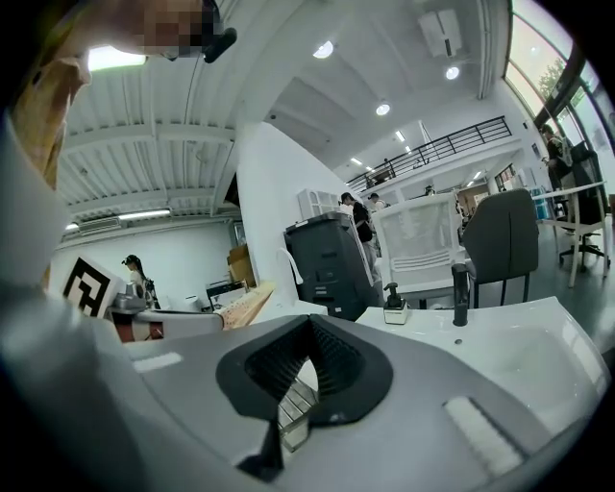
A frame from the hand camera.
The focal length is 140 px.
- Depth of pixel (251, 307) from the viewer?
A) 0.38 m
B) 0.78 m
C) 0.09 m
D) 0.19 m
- D
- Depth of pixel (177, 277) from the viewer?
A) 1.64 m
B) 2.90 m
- B
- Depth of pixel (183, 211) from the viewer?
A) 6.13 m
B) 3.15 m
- B
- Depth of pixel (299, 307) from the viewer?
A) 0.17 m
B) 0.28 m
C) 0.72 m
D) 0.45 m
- C
